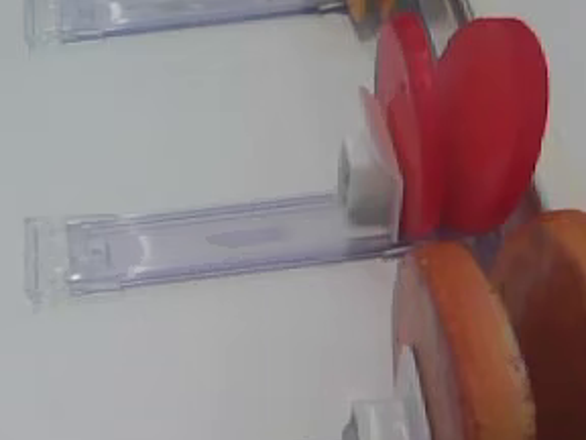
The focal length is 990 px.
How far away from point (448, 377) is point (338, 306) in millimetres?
123

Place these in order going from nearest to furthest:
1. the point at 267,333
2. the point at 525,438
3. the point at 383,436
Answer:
the point at 525,438 < the point at 383,436 < the point at 267,333

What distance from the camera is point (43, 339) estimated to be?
0.370 meters

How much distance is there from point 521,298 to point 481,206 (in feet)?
0.194

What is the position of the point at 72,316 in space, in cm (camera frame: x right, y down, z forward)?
(-8.4, 3.7, 37.6)

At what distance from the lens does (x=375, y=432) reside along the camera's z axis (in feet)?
0.972

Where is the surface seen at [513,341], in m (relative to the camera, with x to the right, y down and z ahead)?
(0.056, 0.031, 0.256)

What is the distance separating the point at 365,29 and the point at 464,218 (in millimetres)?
146

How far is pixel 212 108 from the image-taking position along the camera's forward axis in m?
0.447

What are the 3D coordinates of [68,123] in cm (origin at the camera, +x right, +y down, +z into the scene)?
(-10.0, -4.3, 44.2)

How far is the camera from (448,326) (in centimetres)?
25.9

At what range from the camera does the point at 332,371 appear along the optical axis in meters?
0.362

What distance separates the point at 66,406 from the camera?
0.351m

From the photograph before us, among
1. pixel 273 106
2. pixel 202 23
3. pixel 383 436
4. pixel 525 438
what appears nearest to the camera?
pixel 525 438

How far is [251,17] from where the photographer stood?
1.590 ft

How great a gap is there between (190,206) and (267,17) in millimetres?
121

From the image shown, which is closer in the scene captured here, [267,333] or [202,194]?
[267,333]

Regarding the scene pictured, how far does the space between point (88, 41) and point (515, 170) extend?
228 millimetres

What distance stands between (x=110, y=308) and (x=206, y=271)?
0.040m

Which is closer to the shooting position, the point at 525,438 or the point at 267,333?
the point at 525,438

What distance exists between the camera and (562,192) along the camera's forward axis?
1.364ft

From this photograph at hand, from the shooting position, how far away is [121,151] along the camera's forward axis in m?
0.430

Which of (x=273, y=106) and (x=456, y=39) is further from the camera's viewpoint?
(x=273, y=106)
